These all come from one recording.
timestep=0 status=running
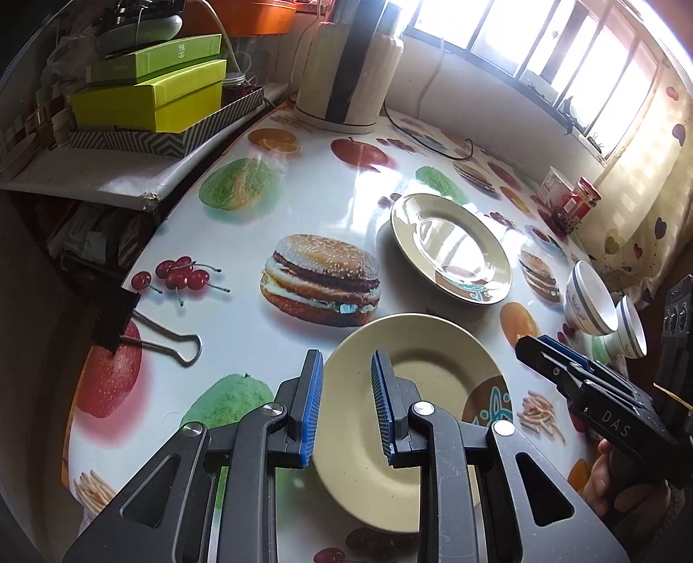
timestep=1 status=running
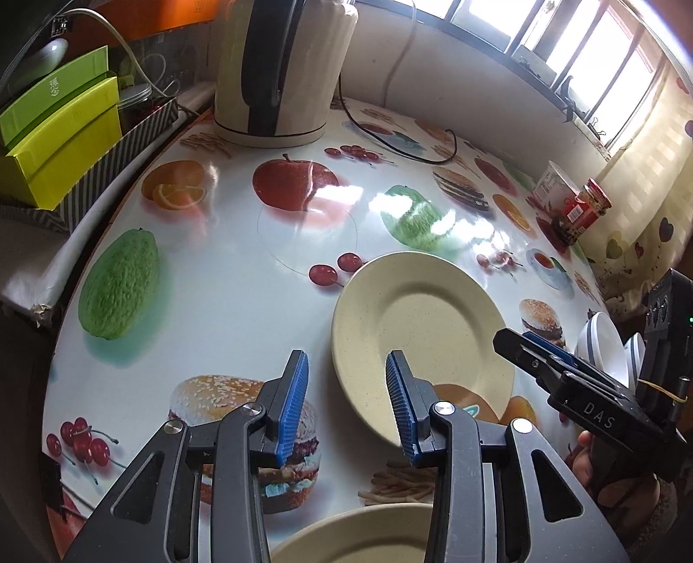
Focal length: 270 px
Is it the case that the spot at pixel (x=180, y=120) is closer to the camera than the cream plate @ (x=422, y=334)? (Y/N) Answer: N.
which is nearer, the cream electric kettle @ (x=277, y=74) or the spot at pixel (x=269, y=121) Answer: The cream electric kettle @ (x=277, y=74).
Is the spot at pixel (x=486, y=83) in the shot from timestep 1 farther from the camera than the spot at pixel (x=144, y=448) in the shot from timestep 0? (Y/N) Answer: Y.
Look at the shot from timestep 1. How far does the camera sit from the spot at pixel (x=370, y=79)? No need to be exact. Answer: 38 cm.
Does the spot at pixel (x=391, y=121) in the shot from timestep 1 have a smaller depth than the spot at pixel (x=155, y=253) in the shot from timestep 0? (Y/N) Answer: N.
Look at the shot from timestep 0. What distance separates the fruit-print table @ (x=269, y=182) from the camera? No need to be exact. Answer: 26 cm.
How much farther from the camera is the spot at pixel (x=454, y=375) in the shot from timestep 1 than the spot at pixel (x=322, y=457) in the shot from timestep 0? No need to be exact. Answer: 4 cm.
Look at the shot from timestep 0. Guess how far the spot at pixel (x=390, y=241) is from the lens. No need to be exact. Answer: 25 cm.
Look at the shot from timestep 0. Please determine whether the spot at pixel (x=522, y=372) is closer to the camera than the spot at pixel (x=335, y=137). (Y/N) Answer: Y.
